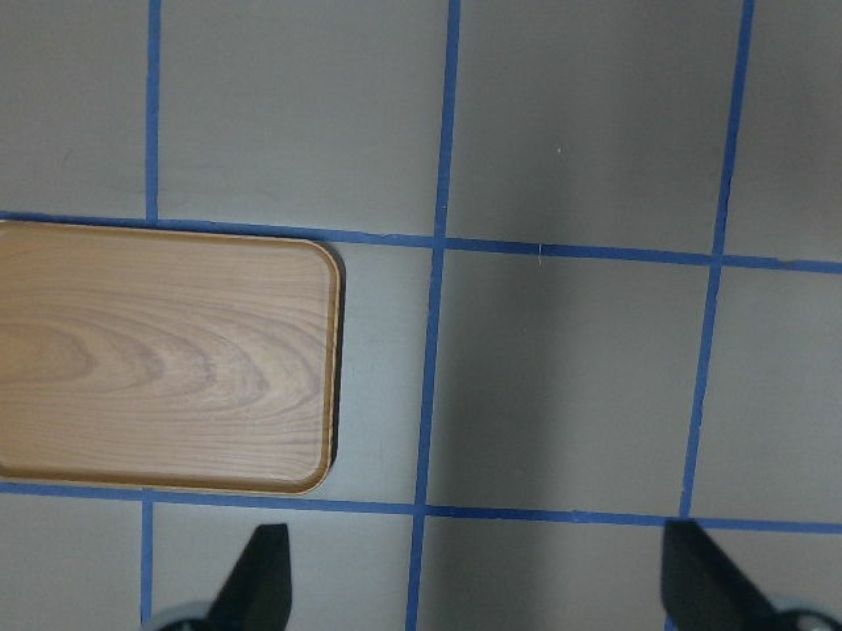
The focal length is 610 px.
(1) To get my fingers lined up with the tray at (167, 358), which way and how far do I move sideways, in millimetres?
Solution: left 233 millimetres
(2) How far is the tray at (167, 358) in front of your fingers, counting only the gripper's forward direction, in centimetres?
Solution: 36.3 centimetres
